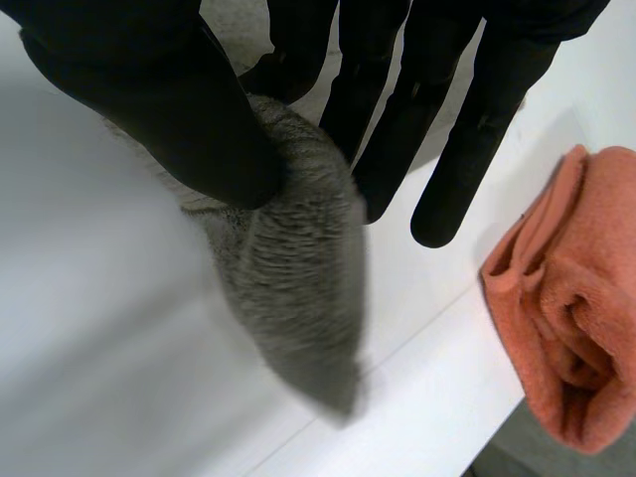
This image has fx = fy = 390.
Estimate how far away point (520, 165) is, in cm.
35.0
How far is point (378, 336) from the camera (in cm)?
25.8
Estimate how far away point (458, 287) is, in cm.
30.2
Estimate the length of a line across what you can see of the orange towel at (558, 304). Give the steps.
True span ≈ 24.9 cm
Opposite edges: (558, 170), (558, 439)
Apparent span = 439 - 170 = 269 px
